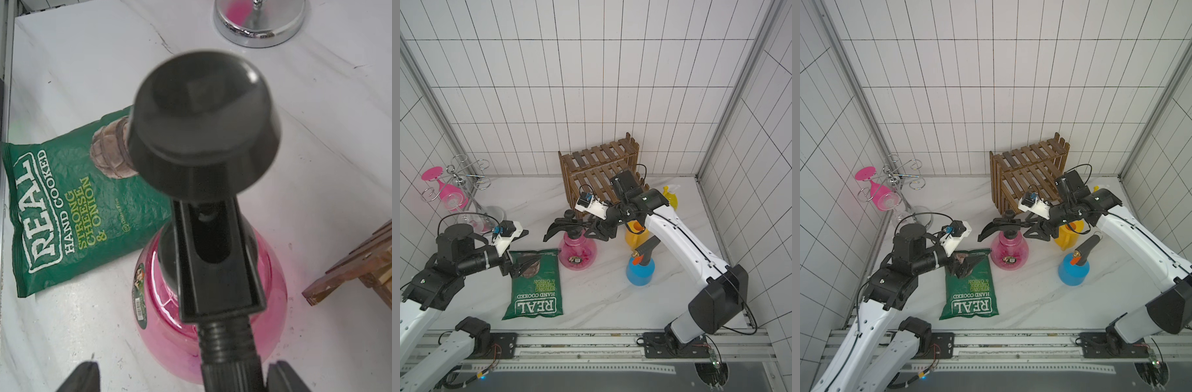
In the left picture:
Figure out whether the surface at (358,164) or the surface at (15,64) is nearer the camera.
A. the surface at (15,64) B. the surface at (358,164)
=> B
From this vantage point, how far off is the surface at (360,139)?
A. 149.9 centimetres B. 22.1 centimetres C. 79.1 centimetres D. 41.8 centimetres
=> D
Camera-to-surface at (135,40) range?
A. 96.0 centimetres B. 180.7 centimetres C. 51.0 centimetres
=> C
Where along the depth axis is the surface at (284,120), counting from the camera?
A. 78.7 centimetres B. 43.5 centimetres
=> B
Can you tell if the surface at (6,11) is more than 130 centimetres away from the camera?
A. Yes B. No
=> B
From where this photo was taken, how far away is the surface at (93,217)?
A. 33.5 centimetres B. 49.2 centimetres C. 22.9 centimetres D. 15.6 centimetres
=> A
Estimate, in the real 3D scene, the distance from the surface at (93,217) to the surface at (284,120).
A. 13.4 centimetres B. 29.5 centimetres
=> B
How far is it from the surface at (358,164) over to the surface at (6,11)?
A. 66.0 centimetres B. 31.6 centimetres
=> A
